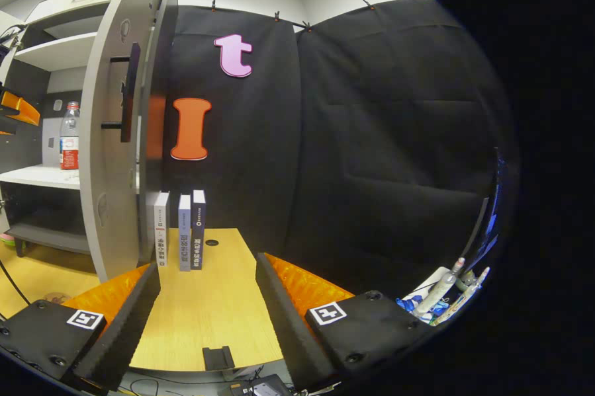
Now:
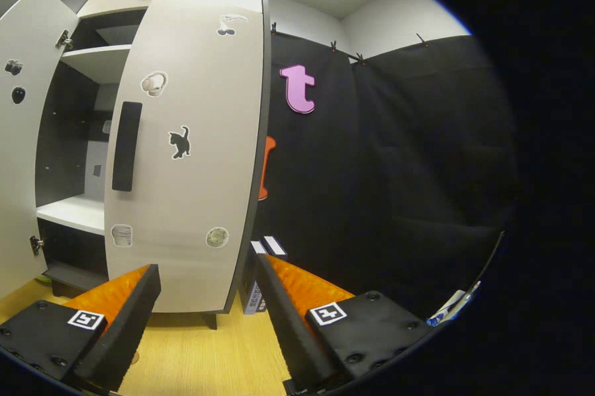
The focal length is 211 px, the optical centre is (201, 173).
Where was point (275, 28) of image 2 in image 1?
[214, 4]
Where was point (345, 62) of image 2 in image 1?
[288, 29]
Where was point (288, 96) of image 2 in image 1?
[222, 62]
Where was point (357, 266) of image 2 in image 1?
[312, 228]
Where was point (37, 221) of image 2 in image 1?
out of view
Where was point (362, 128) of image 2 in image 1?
[306, 89]
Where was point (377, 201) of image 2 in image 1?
[325, 160]
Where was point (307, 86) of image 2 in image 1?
[243, 52]
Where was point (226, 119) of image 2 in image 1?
hidden
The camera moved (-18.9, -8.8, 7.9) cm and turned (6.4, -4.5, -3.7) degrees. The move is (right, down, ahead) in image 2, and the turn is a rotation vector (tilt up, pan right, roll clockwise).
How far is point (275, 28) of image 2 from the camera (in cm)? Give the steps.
Same point in image 1: (214, 4)
Lens distortion: too large to triangulate
Estimated depth ≈ 82.9 cm
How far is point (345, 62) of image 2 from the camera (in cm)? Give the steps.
Same point in image 1: (288, 29)
Lens distortion: too large to triangulate
Estimated depth ≈ 81.7 cm
